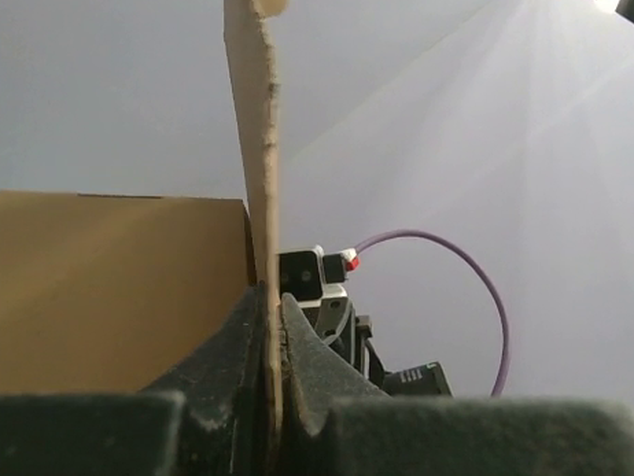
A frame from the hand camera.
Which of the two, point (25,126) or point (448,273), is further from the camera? point (448,273)
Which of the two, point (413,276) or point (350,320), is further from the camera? point (413,276)
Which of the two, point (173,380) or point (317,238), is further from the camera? point (317,238)
